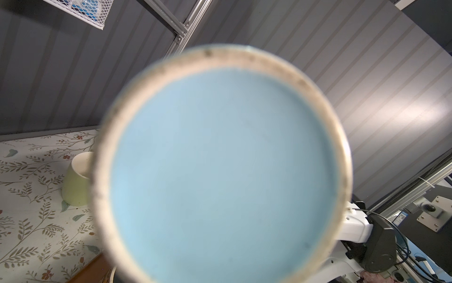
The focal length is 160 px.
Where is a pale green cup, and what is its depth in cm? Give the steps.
Position in the image: (75, 179)
Edges: (74, 206), (79, 153)
Size in pixels = sqrt((79 - 74)**2 + (206 - 153)**2) = 53 px
Physical size ~ 11.7 cm
Distance from the camera = focal length * physical size / size in pixels = 160 * 11.7 / 53 = 35.3 cm
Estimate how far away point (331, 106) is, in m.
0.590
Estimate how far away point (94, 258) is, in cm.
32.2
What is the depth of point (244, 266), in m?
0.065
